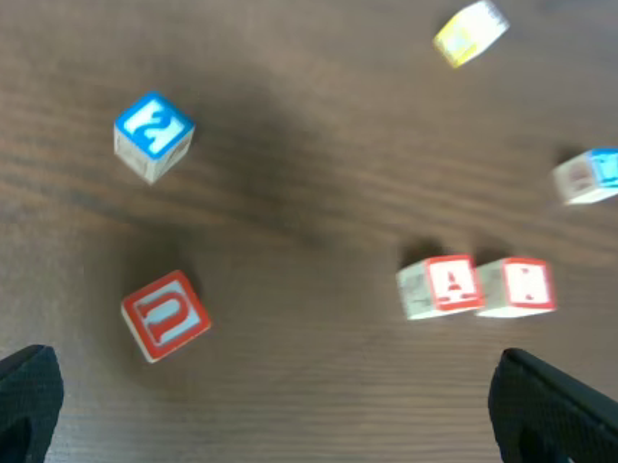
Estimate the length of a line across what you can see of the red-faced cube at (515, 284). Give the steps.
True span ≈ 3.4 cm
Opposite edges: (515, 257), (517, 316)
Span in pixels = √((517 − 515)² + (316 − 257)²) = 59 px
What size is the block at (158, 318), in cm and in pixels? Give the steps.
True span ≈ 3.1 cm
Opposite edges: (133, 333), (197, 297)
Span in pixels = √((197 − 133)² + (333 − 297)²) = 73 px
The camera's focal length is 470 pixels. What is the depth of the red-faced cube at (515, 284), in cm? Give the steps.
Depth = focal length × true span / span in pixels = 470 × 3.4 / 59 = 27.1 cm
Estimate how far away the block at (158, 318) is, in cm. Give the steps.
Depth = focal length × true span / span in pixels = 470 × 3.1 / 73 = 20.0 cm
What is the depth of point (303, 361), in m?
0.25
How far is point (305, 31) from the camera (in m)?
0.33
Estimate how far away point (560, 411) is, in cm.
7.3
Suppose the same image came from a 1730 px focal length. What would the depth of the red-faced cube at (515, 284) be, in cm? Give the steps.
Depth = focal length × true span / span in pixels = 1730 × 3.4 / 59 = 99.7 cm
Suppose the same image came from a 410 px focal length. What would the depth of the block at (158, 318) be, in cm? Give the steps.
Depth = focal length × true span / span in pixels = 410 × 3.1 / 73 = 17.4 cm
